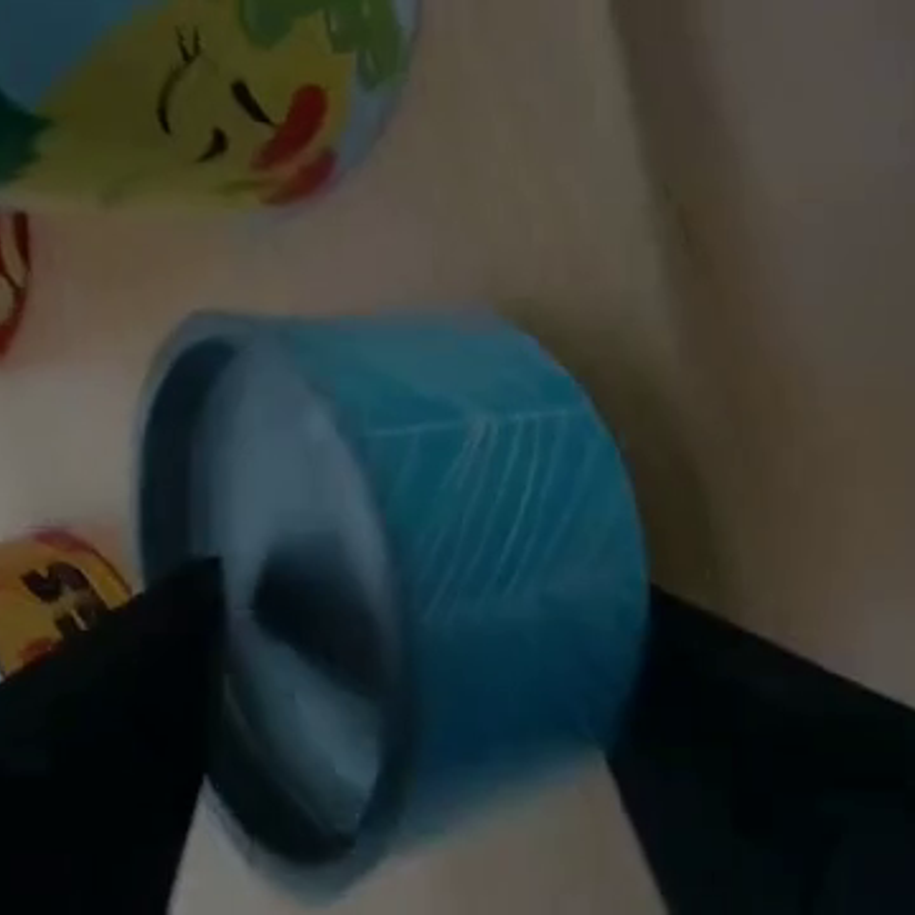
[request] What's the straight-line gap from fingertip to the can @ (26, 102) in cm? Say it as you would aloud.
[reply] Seven centimetres.
